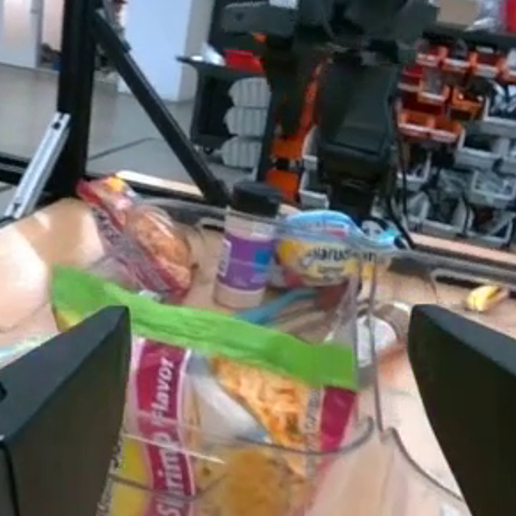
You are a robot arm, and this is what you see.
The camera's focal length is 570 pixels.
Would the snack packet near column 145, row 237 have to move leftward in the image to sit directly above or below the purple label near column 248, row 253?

no

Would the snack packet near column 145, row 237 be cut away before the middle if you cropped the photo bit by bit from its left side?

yes

